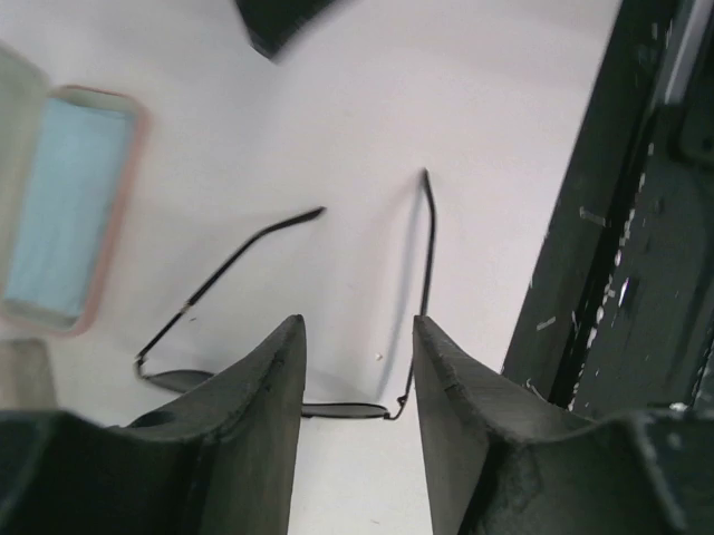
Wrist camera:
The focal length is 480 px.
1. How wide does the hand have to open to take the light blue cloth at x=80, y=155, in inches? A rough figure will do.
2 in wide.
